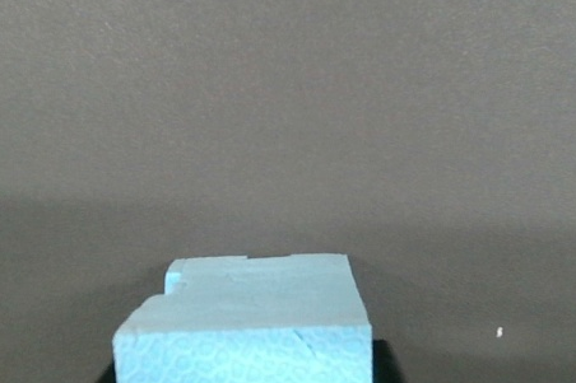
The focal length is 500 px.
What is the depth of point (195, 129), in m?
0.165
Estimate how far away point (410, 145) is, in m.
0.166
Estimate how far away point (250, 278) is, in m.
0.153
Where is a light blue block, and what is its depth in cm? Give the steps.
Position in the image: (244, 376)
Edges: (116, 375), (371, 375)
Apparent span = 371 - 116 = 255 px
Physical span ≈ 6.1 cm
Depth = focal length * physical span / apparent span = 500 * 6.1 / 255 = 12.0 cm
